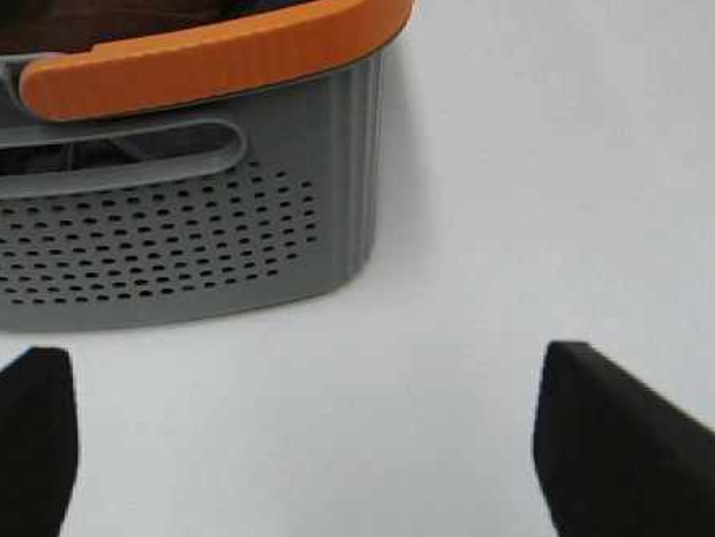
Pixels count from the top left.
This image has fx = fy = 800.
How far is point (65, 391) from where the picture was taken (cm)? Number only. Answer: 11.4
Estimate how far from the lens point (362, 8) is. In cm, please. Number only. Answer: 26.9
Which is farther from the spot the photo was taken from, point (702, 85) or point (305, 231)? Answer: point (702, 85)
What's the z-distance of point (18, 335) from the camera (cm)? Number only. Answer: 41.1
How far does point (107, 395) lie from the point of view of this shot (cm)? Number only. Answer: 39.3
How much distance separates the camera from point (232, 388) (cm)? Number only. Answer: 39.5
how far apart point (18, 335) and point (305, 231)
In cm, please. Number only. Answer: 16.7
